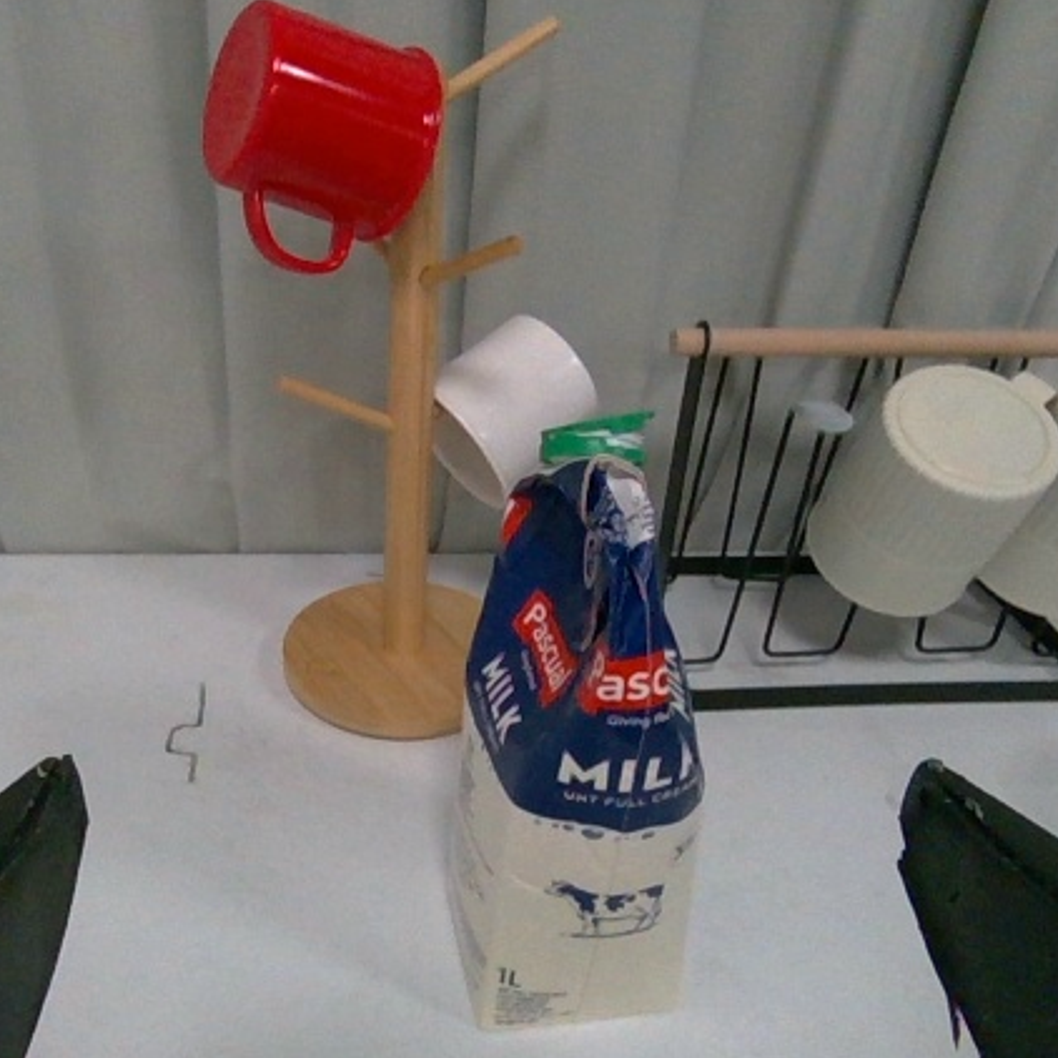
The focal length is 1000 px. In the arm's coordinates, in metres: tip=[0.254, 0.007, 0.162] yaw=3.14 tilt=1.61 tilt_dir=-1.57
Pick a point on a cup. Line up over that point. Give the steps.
Cup: at (324, 116)
Spot straight below the gripper: below the image
Offset right in the image ≈ -0.030 m
Offset up in the image ≈ 0.304 m
Image right, in the arm's axes = (cos(yaw), sin(yaw)) = (cos(3.14), sin(3.14)) = (-1.000, 0.002)
Image up, in the arm's axes = (-sin(yaw), cos(yaw)) = (-0.002, -1.000)
Move = offset right · image right + offset up · image up = -0.030 · (-1.000, 0.002) + 0.304 · (-0.002, -1.000) = (0.029, -0.304) m
Goal = tip + move = (0.254, 0.007) + (0.029, -0.304) = (0.283, -0.297) m
Length of the move = √(0.029² + (-0.304)²) = 0.305 m
Lined up before moving (within 0.02 m)? 0.305 ≥ 0.02, so no
